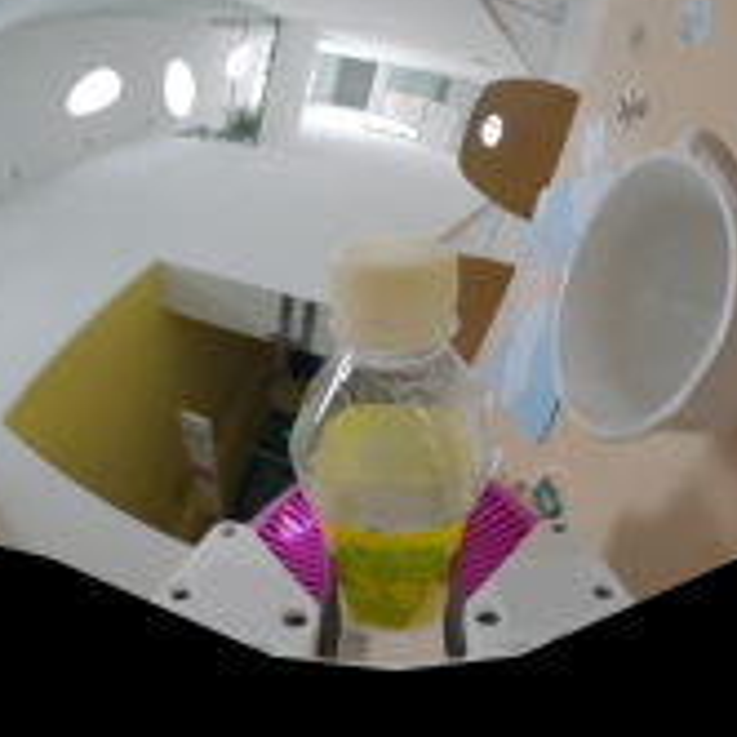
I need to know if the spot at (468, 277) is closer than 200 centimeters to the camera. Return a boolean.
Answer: true
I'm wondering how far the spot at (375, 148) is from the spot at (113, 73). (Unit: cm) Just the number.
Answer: 556.2
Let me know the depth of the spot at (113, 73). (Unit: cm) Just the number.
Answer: 411.0
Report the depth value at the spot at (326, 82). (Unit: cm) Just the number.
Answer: 563.1
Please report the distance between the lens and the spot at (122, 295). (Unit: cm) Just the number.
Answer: 312.8
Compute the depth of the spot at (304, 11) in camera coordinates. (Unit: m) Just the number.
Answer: 4.041
